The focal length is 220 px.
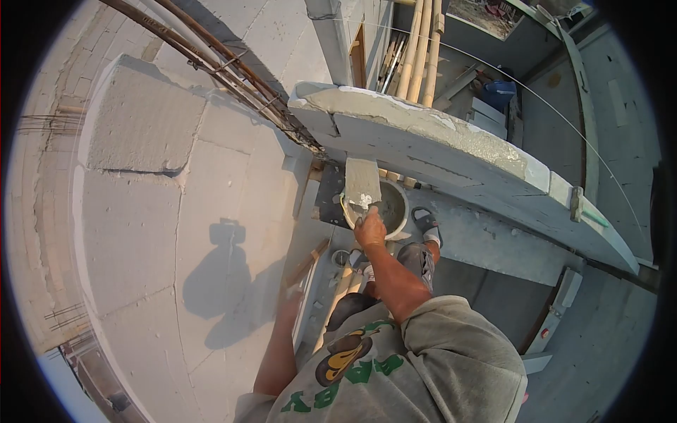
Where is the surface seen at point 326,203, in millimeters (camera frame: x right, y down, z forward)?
(-63, -68, 1183)

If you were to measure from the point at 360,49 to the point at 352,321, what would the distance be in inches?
69.63

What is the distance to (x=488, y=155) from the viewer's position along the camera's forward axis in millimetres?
388

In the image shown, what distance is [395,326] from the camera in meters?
0.355

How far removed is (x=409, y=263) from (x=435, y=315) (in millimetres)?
384

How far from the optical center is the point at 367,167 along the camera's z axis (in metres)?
0.571

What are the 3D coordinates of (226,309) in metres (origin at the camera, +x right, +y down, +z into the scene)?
(-0.347, 0.289, 0.562)

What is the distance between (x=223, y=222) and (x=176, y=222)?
0.517 ft

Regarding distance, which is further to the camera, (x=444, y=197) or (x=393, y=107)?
(x=444, y=197)

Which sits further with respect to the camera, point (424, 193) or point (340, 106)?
point (424, 193)

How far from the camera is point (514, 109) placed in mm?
2661

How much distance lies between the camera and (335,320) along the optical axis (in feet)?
2.377

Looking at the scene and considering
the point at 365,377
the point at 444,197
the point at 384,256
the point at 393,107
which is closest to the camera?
the point at 365,377

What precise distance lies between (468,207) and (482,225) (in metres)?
0.140

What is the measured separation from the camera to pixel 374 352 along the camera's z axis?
248mm

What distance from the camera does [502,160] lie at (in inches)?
15.18

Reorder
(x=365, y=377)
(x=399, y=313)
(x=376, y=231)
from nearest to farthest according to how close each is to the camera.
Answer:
(x=365, y=377) → (x=399, y=313) → (x=376, y=231)

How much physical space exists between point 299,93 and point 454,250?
1.087 meters

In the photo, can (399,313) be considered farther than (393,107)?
No

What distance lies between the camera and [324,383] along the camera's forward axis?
24.4 cm

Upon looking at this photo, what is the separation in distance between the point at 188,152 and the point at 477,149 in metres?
0.574

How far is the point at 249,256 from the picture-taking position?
0.648 m

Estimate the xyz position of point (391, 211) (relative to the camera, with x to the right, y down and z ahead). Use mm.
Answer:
(258, -21, 1033)
